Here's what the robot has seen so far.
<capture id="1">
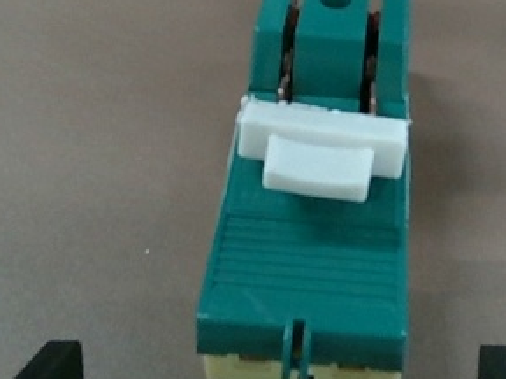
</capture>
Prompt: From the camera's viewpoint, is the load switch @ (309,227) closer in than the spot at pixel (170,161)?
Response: Yes

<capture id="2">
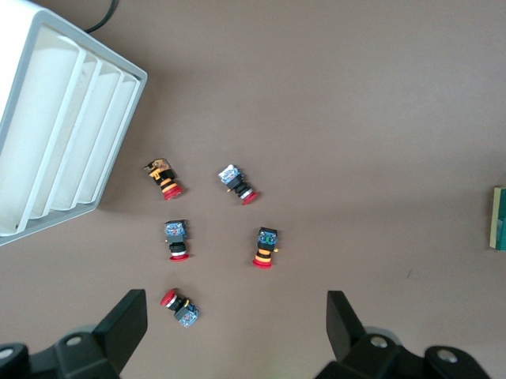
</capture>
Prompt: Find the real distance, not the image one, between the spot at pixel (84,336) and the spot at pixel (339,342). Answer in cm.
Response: That's roughly 9.9 centimetres.

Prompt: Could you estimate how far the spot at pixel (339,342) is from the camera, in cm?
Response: Roughly 12.6 centimetres.

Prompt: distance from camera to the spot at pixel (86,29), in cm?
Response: I'd estimate 56.2 centimetres.

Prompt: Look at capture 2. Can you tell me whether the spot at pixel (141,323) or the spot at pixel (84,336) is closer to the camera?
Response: The spot at pixel (84,336), by the look of it.

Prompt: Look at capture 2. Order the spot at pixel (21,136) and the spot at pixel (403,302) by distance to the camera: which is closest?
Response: That would be the spot at pixel (21,136).

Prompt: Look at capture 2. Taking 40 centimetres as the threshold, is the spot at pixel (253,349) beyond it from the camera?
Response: Yes

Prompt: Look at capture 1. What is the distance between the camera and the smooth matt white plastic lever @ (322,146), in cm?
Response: Estimated at 15.5 centimetres.

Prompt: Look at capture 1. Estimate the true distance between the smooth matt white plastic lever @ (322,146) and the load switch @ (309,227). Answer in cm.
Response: Best guess: 1.9 centimetres.

